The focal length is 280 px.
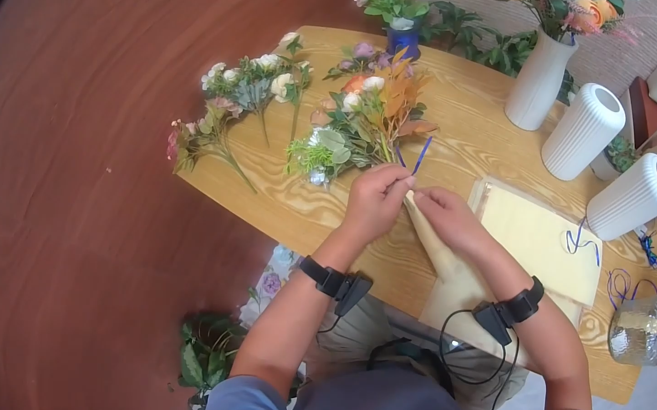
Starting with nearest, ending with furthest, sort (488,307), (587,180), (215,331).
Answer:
(488,307)
(587,180)
(215,331)

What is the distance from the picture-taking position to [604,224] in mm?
325

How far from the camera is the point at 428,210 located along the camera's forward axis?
363mm

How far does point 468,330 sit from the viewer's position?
1.178ft

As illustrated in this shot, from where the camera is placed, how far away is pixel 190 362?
80.5cm

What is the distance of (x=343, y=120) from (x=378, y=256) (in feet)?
0.730

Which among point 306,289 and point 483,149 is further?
point 483,149

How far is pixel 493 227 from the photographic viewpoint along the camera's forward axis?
0.410 metres

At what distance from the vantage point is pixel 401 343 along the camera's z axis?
2.004 ft

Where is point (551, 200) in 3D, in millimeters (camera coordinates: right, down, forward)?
(410, -17, 399)

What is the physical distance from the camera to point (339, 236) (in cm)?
38.2

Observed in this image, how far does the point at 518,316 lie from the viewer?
0.273 meters

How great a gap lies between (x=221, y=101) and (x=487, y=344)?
0.711 metres

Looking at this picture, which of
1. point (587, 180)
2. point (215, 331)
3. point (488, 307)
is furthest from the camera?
point (215, 331)

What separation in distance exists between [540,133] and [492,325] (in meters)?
0.427

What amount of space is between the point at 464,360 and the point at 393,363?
6.25 inches

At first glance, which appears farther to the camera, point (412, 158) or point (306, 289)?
point (412, 158)

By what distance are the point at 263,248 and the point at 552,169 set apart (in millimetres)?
1099

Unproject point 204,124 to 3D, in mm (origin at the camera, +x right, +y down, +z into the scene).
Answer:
(-314, -201, 633)

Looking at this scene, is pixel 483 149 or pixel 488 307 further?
pixel 483 149

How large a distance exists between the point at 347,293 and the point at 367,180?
0.163 m

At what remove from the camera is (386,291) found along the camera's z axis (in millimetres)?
420

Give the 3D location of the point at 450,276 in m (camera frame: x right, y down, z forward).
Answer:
(0.172, 0.101, 0.361)
